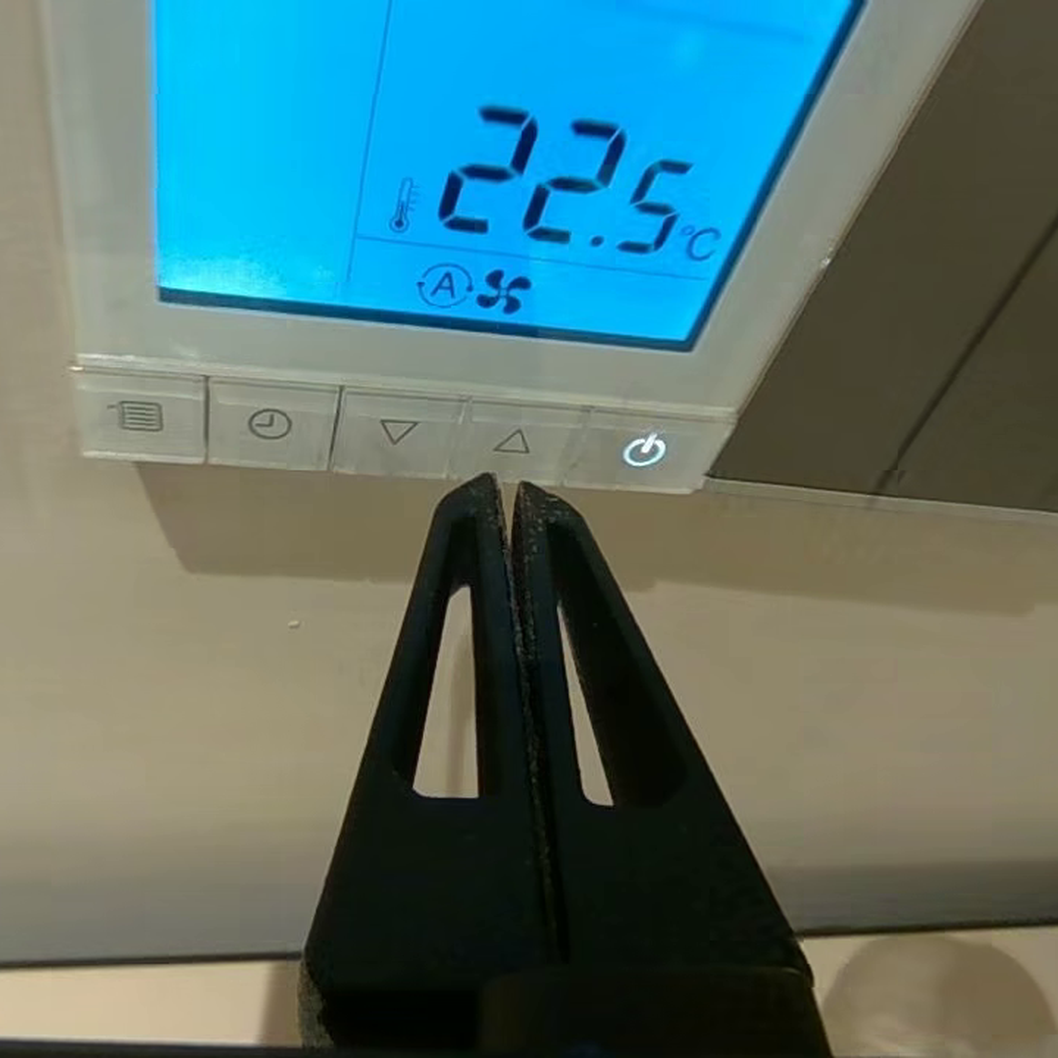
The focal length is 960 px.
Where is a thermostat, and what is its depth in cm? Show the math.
Position in the image: (457, 222)
Edge pixels: (66, 245), (833, 245)
Size in pixels = 833 - 66 = 767 px
Physical size ≈ 8.6 cm
Depth = focal length × physical size / size in pixels = 960 × 8.6 / 767 = 10.8 cm
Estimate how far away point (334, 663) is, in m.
0.196
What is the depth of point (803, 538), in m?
0.178
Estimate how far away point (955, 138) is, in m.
0.105
